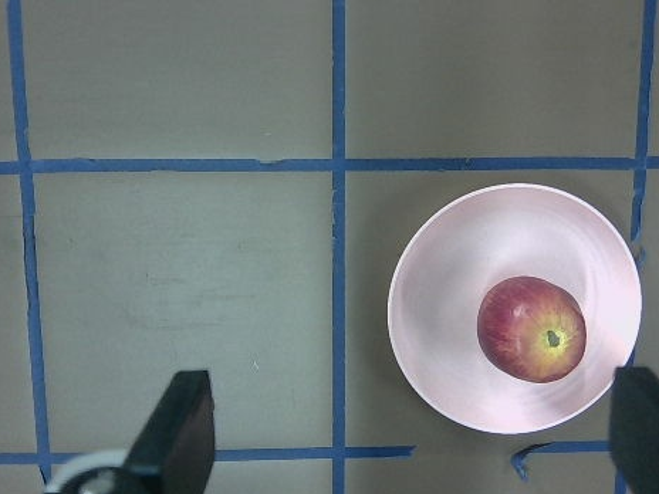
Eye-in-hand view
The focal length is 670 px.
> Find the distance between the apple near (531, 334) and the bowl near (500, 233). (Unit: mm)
90 millimetres
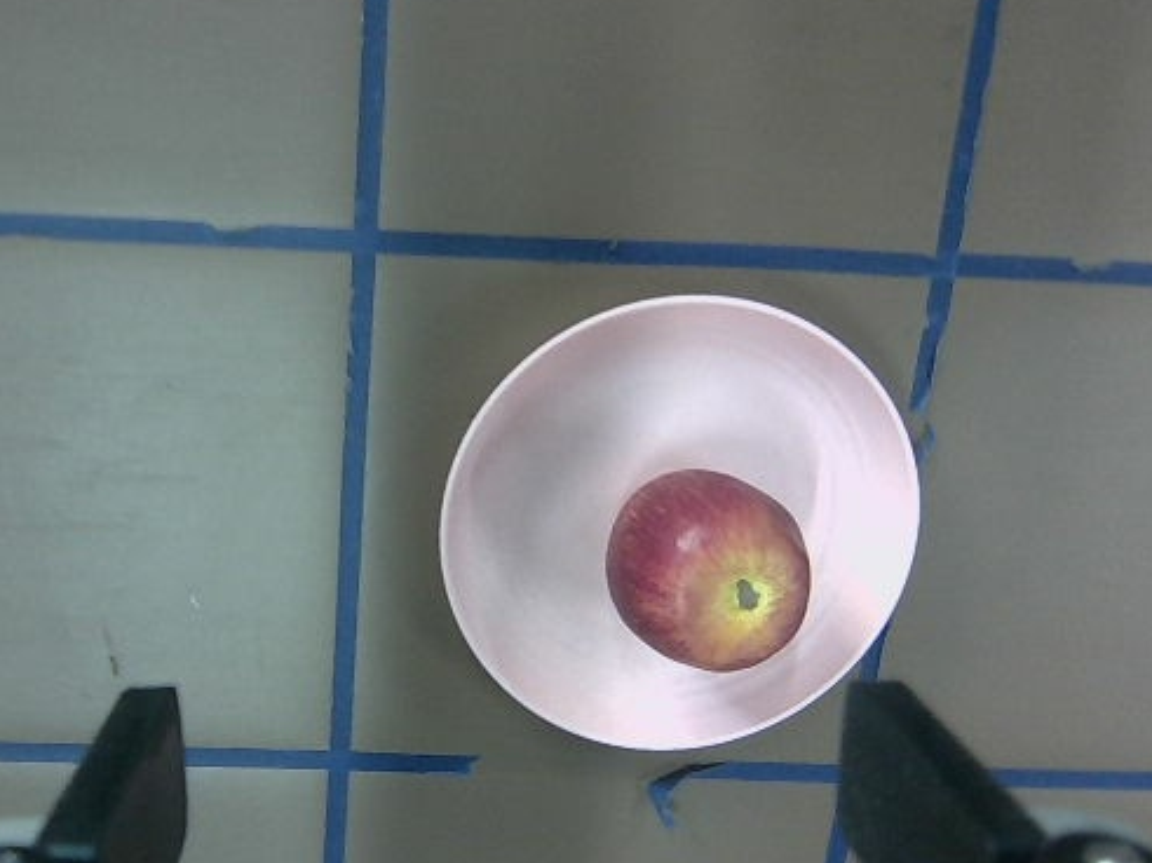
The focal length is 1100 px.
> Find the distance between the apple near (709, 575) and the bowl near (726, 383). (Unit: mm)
90 millimetres
